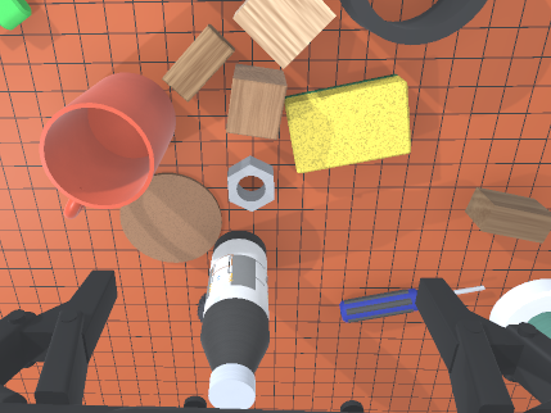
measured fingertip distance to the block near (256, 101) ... 18 centimetres.
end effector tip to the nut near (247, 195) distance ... 24 centimetres.
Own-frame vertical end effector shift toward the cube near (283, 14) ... Up.
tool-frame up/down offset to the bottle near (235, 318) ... Down 12 centimetres.
